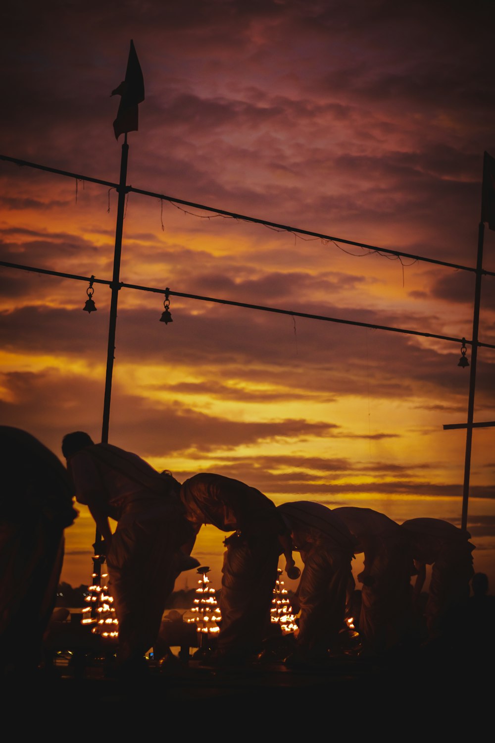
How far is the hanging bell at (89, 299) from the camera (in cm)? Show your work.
Endpoints: (92, 283), (86, 312)
True size: about 37.3 cm
Apparent size = sqrt((92 - 86)^2 + (312 - 283)^2) = 30 px
Focal length: about 890 px
Distance from the camera = focal length * true size / apparent size = 890 * 37.3 / 30 = 1106.6 cm
